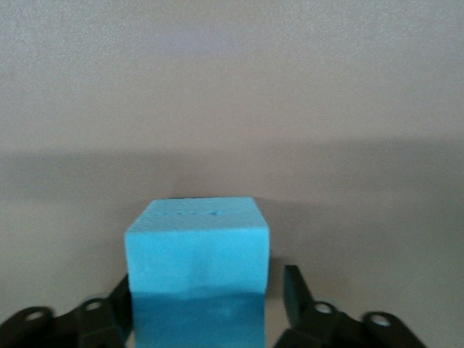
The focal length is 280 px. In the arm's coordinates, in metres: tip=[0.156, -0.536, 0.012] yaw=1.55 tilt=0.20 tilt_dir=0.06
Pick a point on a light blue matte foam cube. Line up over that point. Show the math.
Light blue matte foam cube: at (197, 251)
Where the gripper would land: (216, 283)
Error right in the picture ≈ -0.005 m
Error up in the picture ≈ 0.044 m
Picture right, in the arm's axes = (cos(yaw), sin(yaw)) = (cos(1.55), sin(1.55)) = (0.021, 1.000)
Picture up, in the arm's axes = (-sin(yaw), cos(yaw)) = (-1.000, 0.021)
Move = error right × picture right + error up × picture up = -0.005 × (0.021, 1.000) + 0.044 × (-1.000, 0.021) = (-0.044, -0.004) m
Target = tip + move = (0.156, -0.536) + (-0.044, -0.004) = (0.112, -0.540) m
Distance to move = √((-0.044)² + (-0.004)²) = 0.044 m
Lined up to begin with (within 0.02 m)? 0.044 ≥ 0.02, so no
